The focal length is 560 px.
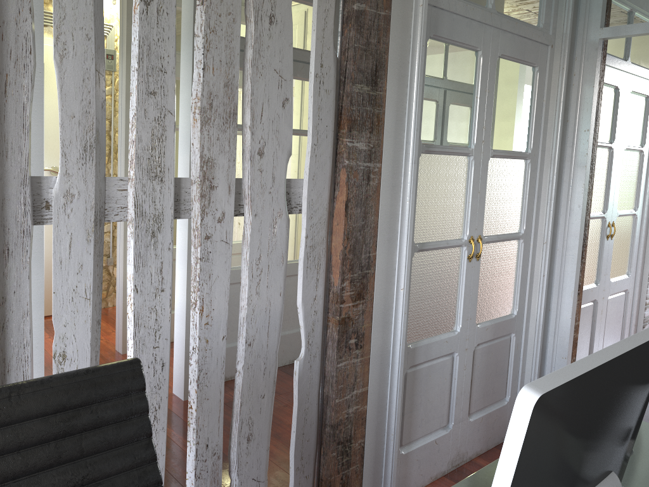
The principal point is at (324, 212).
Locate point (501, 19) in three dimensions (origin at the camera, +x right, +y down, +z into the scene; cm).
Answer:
(79, -87, 252)

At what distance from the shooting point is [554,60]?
2875 millimetres

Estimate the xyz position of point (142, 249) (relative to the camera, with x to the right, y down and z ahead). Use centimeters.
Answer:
(-49, 10, 153)

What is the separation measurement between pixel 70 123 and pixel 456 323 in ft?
6.20

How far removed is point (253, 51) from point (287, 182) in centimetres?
43

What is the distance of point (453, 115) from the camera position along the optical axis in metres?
2.41

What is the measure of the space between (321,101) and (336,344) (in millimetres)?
858

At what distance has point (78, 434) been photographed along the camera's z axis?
1122mm

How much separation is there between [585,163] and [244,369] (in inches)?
82.8

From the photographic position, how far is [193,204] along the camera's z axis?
64.1 inches

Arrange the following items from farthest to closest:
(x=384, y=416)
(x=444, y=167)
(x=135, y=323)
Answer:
(x=444, y=167) → (x=384, y=416) → (x=135, y=323)

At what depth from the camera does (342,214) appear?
1967 mm

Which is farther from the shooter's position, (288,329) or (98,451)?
(288,329)

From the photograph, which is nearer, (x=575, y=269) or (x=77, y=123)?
(x=77, y=123)

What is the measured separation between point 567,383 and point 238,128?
116 inches

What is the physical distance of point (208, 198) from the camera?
164 cm

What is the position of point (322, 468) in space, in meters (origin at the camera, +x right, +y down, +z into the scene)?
(-0.01, 0.96, 2.09)

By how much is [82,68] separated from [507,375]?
256 cm

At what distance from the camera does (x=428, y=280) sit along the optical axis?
2425 millimetres

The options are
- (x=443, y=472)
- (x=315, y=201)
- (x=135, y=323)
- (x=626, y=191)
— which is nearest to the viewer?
(x=135, y=323)

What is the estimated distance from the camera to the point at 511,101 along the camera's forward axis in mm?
2705

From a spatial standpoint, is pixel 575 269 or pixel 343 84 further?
pixel 575 269

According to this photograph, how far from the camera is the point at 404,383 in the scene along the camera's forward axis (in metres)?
2.40
